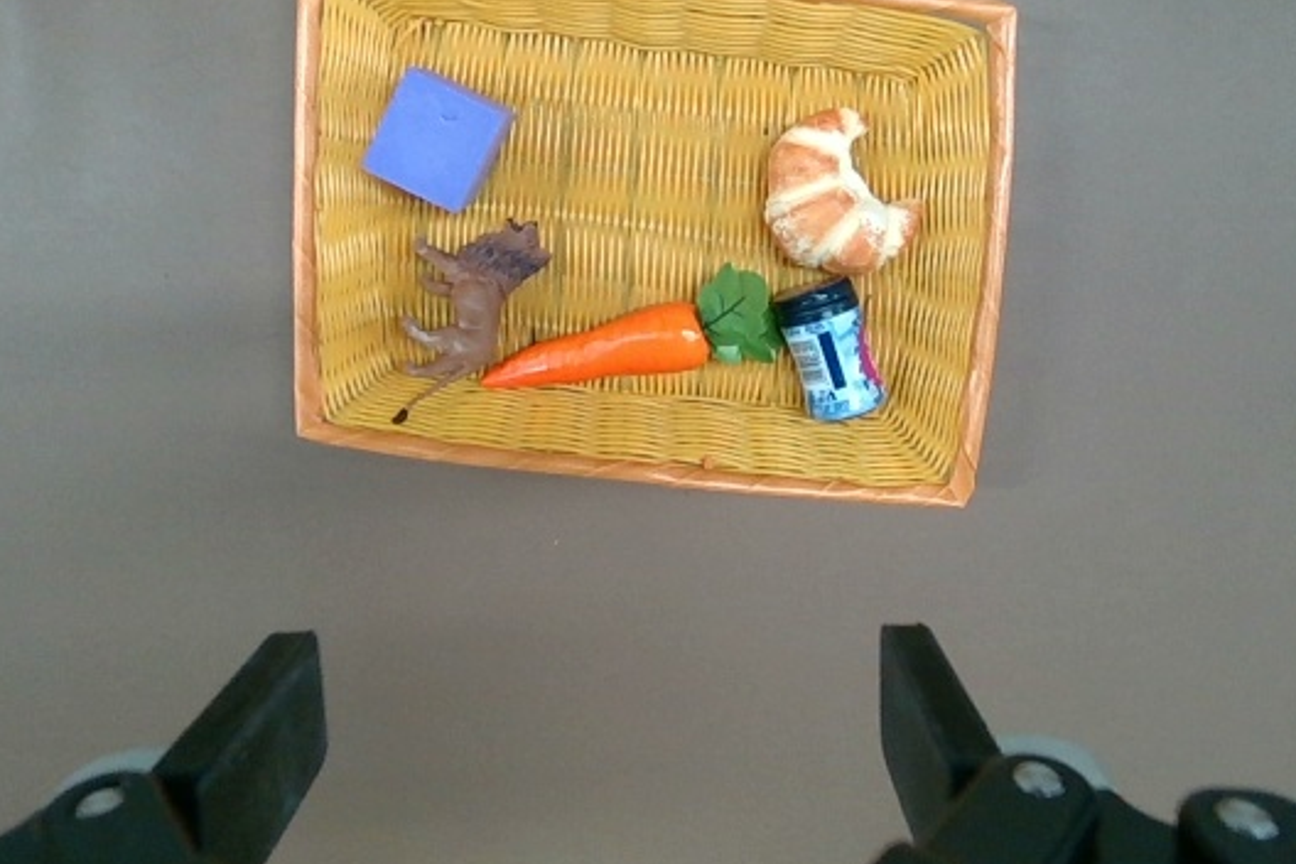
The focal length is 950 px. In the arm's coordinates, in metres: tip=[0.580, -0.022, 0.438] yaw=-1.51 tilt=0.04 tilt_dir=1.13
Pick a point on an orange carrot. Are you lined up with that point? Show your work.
Orange carrot: pixel (659, 339)
Where the gripper would land: (667, 330)
Gap right in the picture ≈ -0.005 m
Gap up in the picture ≈ -0.005 m
Picture right, in the arm's axes = (cos(yaw), sin(yaw)) = (cos(-1.51), sin(-1.51)) = (0.061, -0.998)
Picture up, in the arm's axes = (-sin(yaw), cos(yaw)) = (0.998, 0.061)
Move = gap right * picture right + gap up * picture up = -0.005 * (0.061, -0.998) + (-0.005) * (0.998, 0.061) = (-0.005, 0.005) m
New position = tip + move = (0.580, -0.022) + (-0.005, 0.005) = (0.575, -0.017) m
Distance to move = sqrt((-0.005)^2 + 0.005^2) = 0.007 m
Lined up (within 0.02 m)? 0.007 < 0.02, so yes
